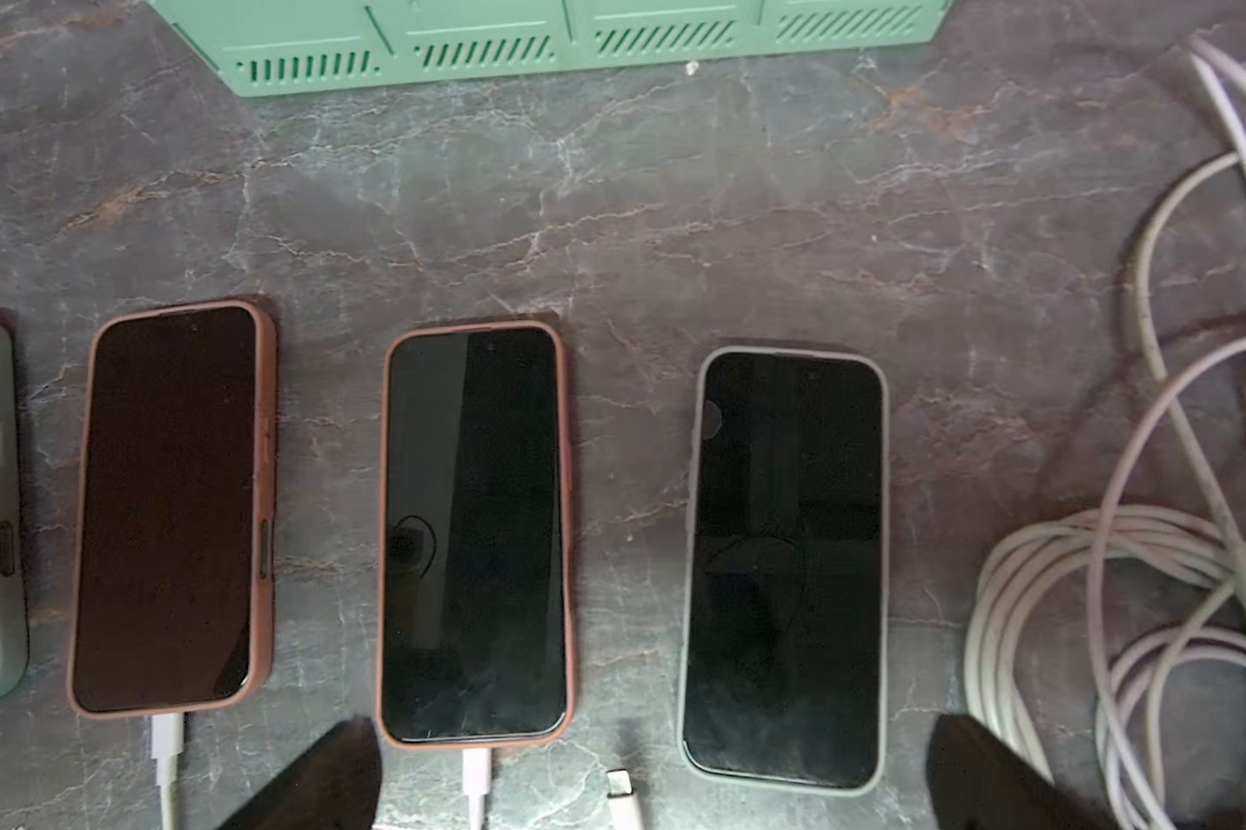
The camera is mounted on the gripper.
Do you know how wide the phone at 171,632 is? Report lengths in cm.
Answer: 7.8 cm
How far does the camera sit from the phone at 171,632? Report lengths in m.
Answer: 0.223 m
